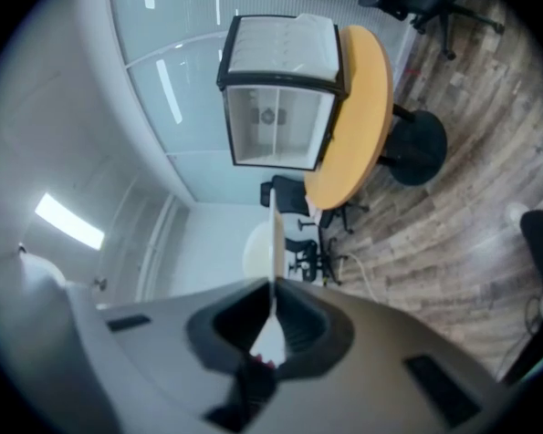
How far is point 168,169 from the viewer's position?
1594 millimetres

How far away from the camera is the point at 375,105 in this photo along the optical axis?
250 mm

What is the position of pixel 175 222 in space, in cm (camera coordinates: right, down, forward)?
(-182.7, 12.5, 231.1)

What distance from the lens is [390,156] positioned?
79.3 centimetres

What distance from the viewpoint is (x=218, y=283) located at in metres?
1.86

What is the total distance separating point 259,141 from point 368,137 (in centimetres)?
61.0

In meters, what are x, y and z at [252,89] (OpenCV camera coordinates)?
(-0.093, -0.611, 0.509)

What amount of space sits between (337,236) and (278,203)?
2.911ft

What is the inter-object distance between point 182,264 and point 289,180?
210.0 cm

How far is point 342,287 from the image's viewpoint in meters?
1.48

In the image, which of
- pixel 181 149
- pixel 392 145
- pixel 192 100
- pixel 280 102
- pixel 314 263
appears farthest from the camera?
pixel 314 263

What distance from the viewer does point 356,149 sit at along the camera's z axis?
367 millimetres

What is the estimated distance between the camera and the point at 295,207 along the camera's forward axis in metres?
1.67

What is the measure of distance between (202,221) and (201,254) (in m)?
0.61

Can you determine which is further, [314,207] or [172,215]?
[172,215]

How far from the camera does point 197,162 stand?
4.969 ft

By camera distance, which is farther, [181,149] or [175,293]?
[175,293]

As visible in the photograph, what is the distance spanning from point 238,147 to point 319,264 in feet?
5.72

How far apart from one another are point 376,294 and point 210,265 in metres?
2.12

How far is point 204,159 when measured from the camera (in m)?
1.46

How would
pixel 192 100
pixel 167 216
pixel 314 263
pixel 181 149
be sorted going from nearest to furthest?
pixel 192 100 < pixel 181 149 < pixel 314 263 < pixel 167 216

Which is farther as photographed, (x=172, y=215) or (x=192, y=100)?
(x=172, y=215)

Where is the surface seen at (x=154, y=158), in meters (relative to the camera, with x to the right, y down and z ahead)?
(-1.575, -0.780, 1.423)
